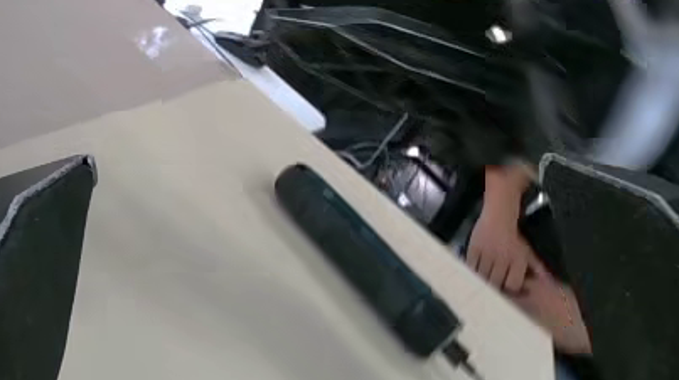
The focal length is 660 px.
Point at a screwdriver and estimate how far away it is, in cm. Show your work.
Position in the image: (363, 258)
Edges: (287, 168), (445, 347)
Size in pixels = √((445 − 287)² + (347 − 168)²) = 239 px
True size ≈ 16.4 cm
Depth = focal length × true size ÷ size in pixels = 660 × 16.4 ÷ 239 = 45.3 cm
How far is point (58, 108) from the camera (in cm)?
39.7
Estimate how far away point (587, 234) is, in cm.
9.0
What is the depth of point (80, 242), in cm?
9.6
